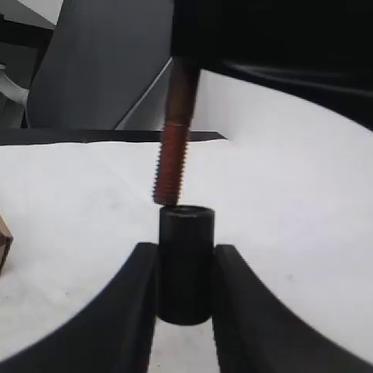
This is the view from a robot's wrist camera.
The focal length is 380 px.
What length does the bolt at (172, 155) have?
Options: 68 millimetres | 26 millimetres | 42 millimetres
42 millimetres
